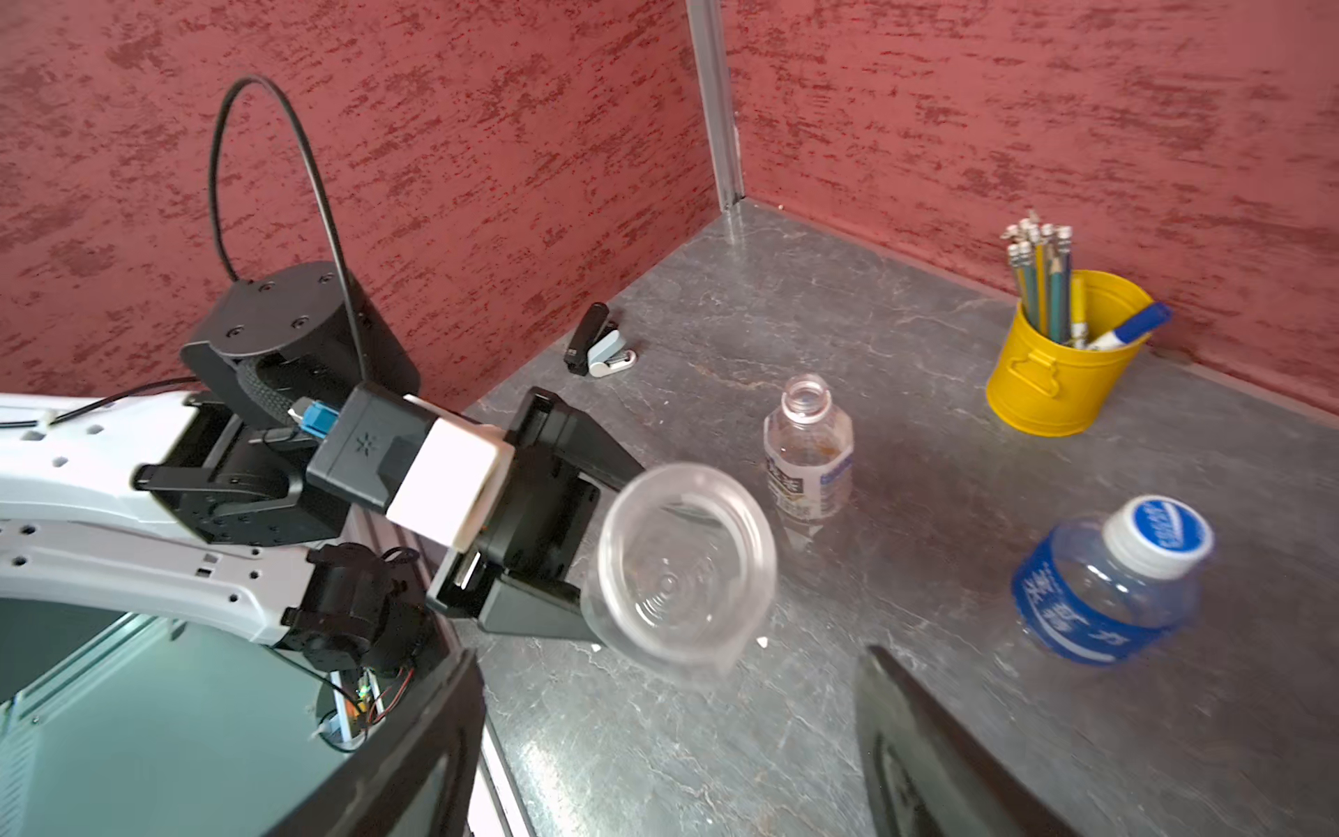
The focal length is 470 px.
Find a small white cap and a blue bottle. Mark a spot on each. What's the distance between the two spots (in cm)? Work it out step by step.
Small white cap: at (1155, 536), depth ≈ 21.4 cm
Blue bottle: at (1109, 579), depth ≈ 23.8 cm
Gap across the image ≈ 2.7 cm
Depth gap = 23.8 − 21.4 = 2.4 cm
Total distance = √(gap across the image² + depth gap²) = √(2.7² + 2.4²) = 3.6 cm
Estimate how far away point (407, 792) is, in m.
0.07
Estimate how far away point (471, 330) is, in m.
0.71
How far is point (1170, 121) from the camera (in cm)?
39.3
